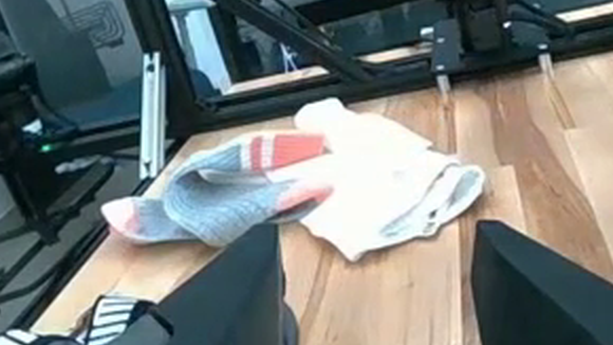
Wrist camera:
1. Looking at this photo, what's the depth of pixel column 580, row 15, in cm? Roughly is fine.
Approximately 78 cm.
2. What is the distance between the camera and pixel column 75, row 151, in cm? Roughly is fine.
Approximately 89 cm.
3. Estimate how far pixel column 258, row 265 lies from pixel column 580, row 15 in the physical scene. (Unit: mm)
Approximately 788 mm.
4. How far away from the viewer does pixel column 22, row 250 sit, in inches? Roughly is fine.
Approximately 109 in.
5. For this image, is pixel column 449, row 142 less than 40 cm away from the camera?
No.
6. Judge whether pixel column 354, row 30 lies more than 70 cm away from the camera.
Yes.
